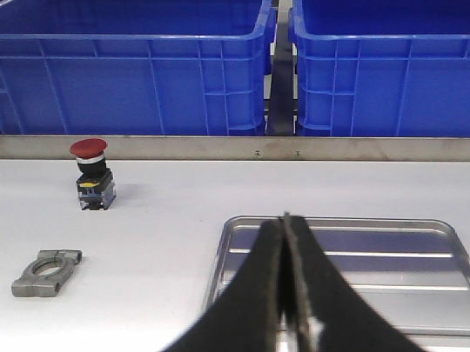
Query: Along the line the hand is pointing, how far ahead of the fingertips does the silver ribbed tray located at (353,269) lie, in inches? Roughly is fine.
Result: Close to 9 inches.
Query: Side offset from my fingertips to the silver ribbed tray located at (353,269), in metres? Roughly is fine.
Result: Close to 0.07 metres right.
